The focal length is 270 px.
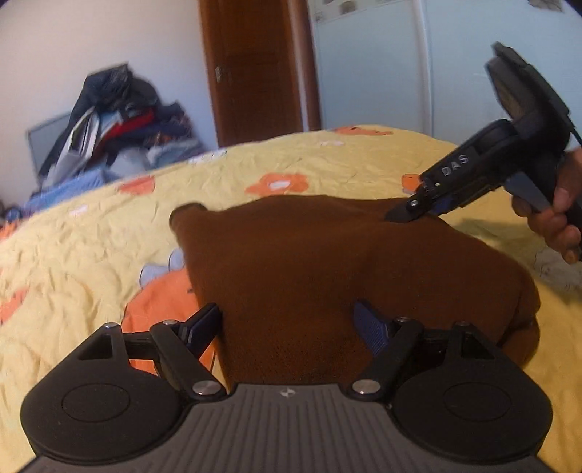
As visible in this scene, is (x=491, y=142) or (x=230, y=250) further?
(x=230, y=250)

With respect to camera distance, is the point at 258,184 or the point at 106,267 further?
the point at 258,184

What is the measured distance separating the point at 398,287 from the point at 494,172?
10.0cm

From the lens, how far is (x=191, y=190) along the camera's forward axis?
1.465ft

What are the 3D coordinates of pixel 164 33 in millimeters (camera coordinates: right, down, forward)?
(-1062, -1806, 1641)

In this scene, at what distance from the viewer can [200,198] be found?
0.409 m

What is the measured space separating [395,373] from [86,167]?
2.013 metres

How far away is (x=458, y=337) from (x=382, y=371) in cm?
3.8

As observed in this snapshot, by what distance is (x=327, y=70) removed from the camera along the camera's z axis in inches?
49.71

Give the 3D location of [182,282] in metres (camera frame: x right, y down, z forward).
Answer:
(-0.097, 0.037, 0.236)

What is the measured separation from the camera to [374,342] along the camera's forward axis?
0.106 meters

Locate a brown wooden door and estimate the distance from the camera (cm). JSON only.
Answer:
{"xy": [254, 69], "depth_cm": 216.1}

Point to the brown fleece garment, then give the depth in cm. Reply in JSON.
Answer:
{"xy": [327, 269], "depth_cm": 17.0}

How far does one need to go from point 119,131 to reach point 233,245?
187.0cm

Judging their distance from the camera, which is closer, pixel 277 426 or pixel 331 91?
pixel 277 426

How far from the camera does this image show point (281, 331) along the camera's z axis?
0.140 metres

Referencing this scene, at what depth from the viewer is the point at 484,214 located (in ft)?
0.903

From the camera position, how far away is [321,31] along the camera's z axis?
3.758ft

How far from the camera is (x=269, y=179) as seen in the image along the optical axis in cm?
43.7
